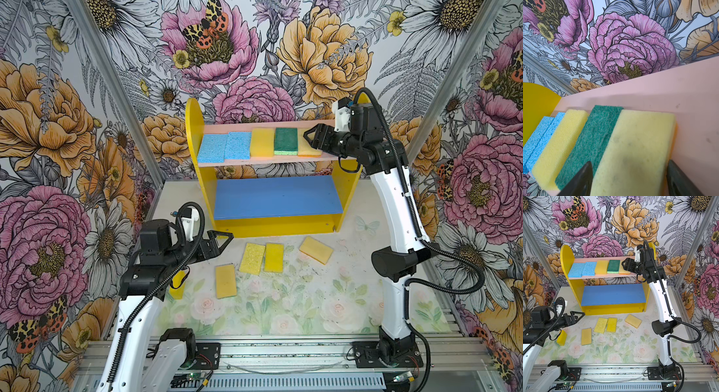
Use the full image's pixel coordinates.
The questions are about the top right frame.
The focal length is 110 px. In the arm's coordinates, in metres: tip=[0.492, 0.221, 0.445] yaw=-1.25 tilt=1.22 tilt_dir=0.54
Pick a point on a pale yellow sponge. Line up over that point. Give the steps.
Pale yellow sponge: pixel (637, 144)
Going straight down, the gripper lands at: (633, 168)
Offset right in the picture ~ 0.005 m
Offset up in the picture ~ 0.019 m
Picture right, in the arm's axes = (cos(yaw), sin(yaw)) = (cos(-1.25), sin(-1.25)) = (0.315, -0.949)
Picture up, in the arm's axes = (-sin(yaw), cos(yaw)) = (0.949, 0.315)
Move = offset right * picture right + offset up * picture up = 0.005 * (0.315, -0.949) + 0.019 * (0.949, 0.315) = (0.020, 0.001) m
Goal = tip + move = (0.492, 0.221) + (0.020, 0.001) = (0.512, 0.222) m
Length of the move = sqrt(0.020**2 + 0.001**2) = 0.02002 m
Lined up already (within 0.02 m)? 0.02002 >= 0.02, so no
